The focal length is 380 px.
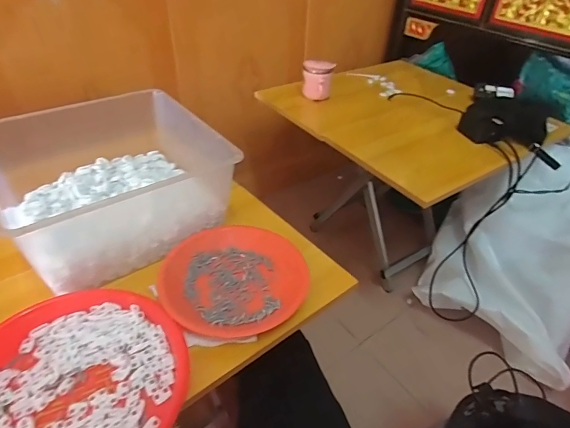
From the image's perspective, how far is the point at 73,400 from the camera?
1.304ft

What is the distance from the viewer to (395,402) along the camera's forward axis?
0.868 metres

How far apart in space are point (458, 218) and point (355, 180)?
0.347 metres

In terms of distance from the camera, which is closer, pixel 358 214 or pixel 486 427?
pixel 486 427

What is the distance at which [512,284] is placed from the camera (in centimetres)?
95.7

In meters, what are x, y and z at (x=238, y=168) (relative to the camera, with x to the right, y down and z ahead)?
(-0.159, -0.157, 1.328)

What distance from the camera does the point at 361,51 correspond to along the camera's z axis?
1.312m

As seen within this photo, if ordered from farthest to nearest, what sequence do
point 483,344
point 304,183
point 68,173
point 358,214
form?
1. point 304,183
2. point 358,214
3. point 483,344
4. point 68,173

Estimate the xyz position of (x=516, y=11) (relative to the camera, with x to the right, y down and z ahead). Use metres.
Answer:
(0.613, -0.534, 1.018)

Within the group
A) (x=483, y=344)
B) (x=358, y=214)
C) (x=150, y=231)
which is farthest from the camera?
(x=358, y=214)

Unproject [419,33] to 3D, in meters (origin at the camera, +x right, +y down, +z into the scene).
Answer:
(0.440, -0.590, 1.257)

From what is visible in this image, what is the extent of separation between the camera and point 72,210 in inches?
22.83

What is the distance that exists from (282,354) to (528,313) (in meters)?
0.654

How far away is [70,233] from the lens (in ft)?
1.669

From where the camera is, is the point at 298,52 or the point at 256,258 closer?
the point at 256,258

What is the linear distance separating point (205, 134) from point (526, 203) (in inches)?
33.32

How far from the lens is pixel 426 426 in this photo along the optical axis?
2.609ft

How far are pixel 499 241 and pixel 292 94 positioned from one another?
667mm

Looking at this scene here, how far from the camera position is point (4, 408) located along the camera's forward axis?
0.385 m

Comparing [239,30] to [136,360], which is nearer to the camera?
[136,360]

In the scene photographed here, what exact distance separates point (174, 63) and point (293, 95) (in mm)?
314

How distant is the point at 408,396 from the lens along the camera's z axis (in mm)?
880

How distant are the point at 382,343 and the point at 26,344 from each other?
2.708 ft
